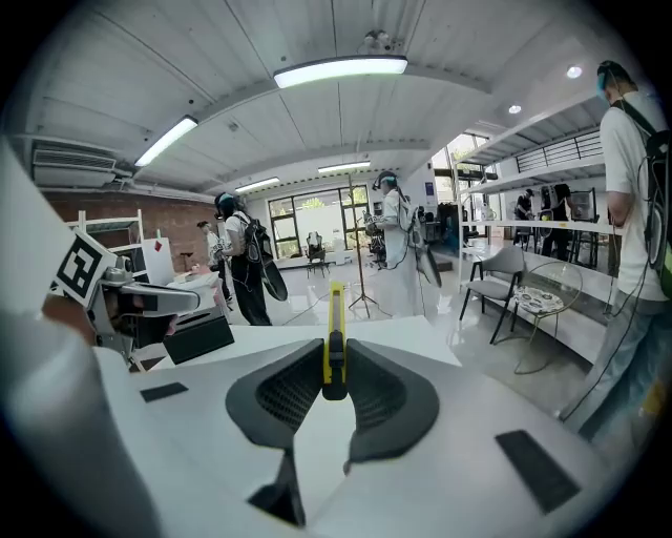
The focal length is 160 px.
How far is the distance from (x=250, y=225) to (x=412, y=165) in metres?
4.30

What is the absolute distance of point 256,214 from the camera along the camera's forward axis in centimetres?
422.8

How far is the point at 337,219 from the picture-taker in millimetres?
4216

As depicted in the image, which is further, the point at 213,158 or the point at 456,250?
the point at 456,250

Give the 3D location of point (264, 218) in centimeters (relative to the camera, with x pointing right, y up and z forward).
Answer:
(-218.3, 140.8, 424.3)

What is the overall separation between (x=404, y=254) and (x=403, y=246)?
0.248 feet

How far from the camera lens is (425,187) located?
13.561 feet

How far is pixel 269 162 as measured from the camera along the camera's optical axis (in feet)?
9.39

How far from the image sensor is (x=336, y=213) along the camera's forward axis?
4193 millimetres

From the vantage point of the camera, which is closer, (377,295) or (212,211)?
(377,295)

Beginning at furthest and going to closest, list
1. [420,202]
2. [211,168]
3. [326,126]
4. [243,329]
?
[420,202] > [211,168] > [326,126] > [243,329]

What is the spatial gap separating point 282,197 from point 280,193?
0.363ft

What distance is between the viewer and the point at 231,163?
2.56 meters

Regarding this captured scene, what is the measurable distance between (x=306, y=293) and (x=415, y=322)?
105.02 inches

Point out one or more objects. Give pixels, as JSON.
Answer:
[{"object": "yellow utility knife", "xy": [336, 313]}]

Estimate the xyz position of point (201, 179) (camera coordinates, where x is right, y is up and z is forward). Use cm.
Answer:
(-321.7, 203.5, 271.2)

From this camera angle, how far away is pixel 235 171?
115.55 inches

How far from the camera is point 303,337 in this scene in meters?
0.43
